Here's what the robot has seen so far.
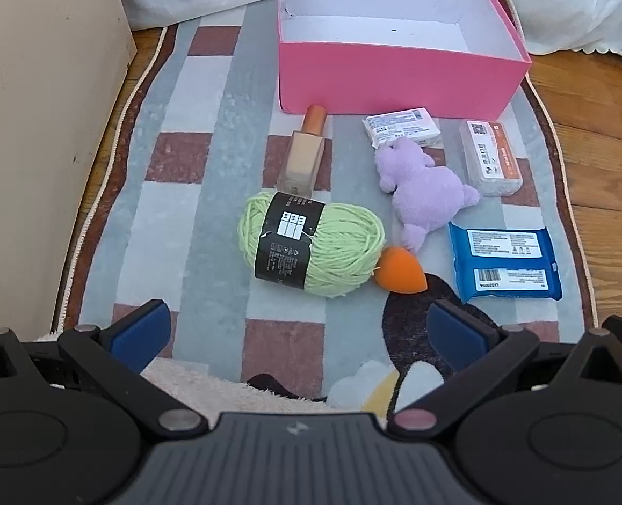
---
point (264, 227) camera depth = 0.318 metres.
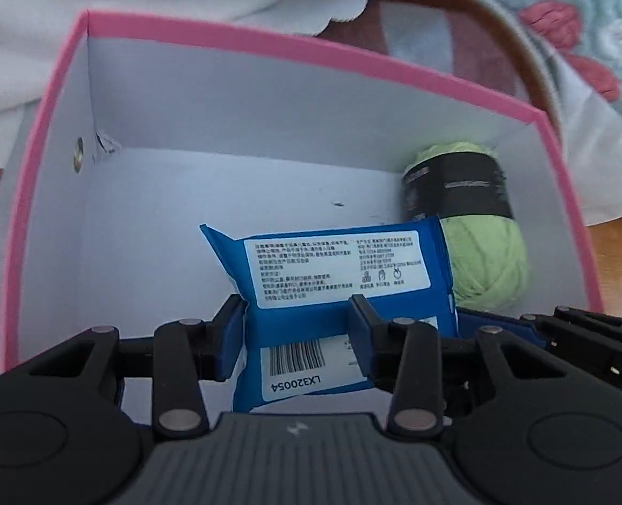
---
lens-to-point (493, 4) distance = 0.210 metres.
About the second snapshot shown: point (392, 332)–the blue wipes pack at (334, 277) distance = 0.056 metres.
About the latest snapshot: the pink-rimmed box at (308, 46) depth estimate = 0.169 metres.
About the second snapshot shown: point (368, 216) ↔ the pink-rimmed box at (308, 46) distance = 0.139 metres.
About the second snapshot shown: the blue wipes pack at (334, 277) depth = 0.163 metres.
